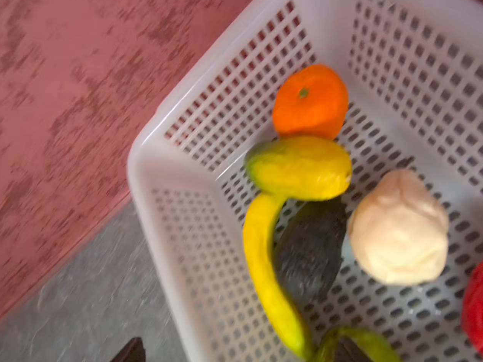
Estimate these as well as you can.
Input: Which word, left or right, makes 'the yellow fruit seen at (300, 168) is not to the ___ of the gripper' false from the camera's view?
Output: right
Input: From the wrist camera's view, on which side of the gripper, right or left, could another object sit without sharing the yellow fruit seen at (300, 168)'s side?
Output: left
